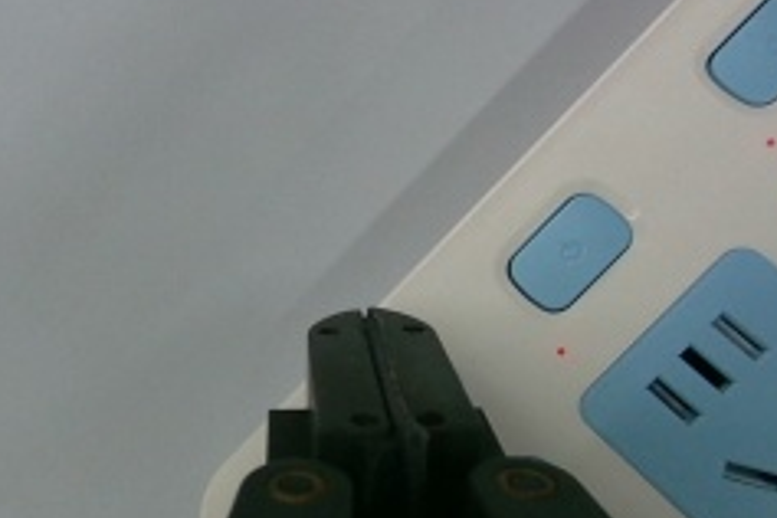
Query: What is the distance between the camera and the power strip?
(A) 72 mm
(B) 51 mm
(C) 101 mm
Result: C
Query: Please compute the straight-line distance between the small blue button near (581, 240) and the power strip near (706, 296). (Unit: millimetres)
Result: 19 mm
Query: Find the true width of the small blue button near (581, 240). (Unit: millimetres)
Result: 11 mm
